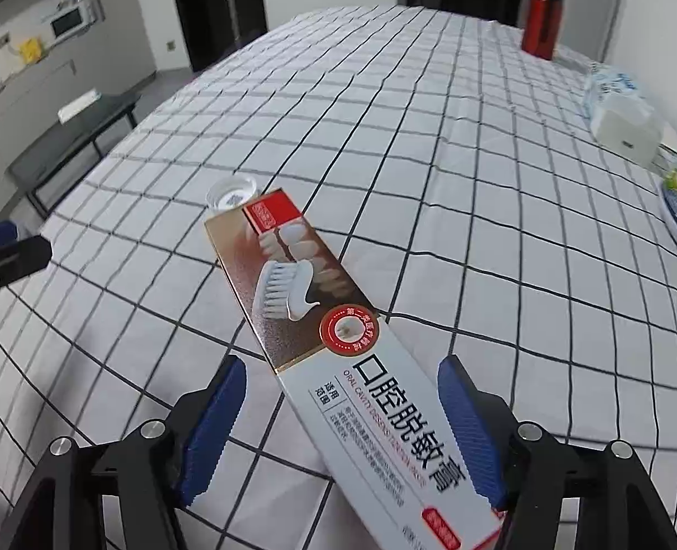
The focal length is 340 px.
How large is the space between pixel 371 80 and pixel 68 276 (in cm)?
38.2

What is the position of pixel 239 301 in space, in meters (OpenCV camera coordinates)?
(-0.046, 0.012, 0.153)

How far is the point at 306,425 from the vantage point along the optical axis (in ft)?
0.391

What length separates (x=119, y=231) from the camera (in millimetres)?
237

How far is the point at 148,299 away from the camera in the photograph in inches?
7.80

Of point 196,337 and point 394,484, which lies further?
point 196,337

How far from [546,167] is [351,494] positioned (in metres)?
0.307

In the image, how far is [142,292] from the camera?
0.201 m

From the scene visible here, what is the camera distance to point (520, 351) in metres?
0.167

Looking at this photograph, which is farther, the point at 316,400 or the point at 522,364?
the point at 522,364

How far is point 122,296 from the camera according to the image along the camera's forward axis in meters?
0.200

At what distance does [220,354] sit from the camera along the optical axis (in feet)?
0.576

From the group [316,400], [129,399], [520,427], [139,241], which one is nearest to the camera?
[520,427]

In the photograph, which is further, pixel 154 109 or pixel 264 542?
pixel 154 109

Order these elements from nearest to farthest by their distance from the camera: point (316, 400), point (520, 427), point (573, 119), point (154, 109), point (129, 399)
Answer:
1. point (520, 427)
2. point (316, 400)
3. point (129, 399)
4. point (573, 119)
5. point (154, 109)

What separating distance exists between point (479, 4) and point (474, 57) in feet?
10.261

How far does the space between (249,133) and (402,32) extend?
43.6cm

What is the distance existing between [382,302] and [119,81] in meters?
3.133

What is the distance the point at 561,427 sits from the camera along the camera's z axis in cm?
14.0

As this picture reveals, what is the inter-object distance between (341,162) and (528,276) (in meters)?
0.167

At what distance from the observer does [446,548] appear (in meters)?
0.087

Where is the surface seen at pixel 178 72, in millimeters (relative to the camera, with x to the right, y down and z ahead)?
(-1436, -1823, 2417)

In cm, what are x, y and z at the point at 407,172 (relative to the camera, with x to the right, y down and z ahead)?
(5.4, -8.1, 25.6)
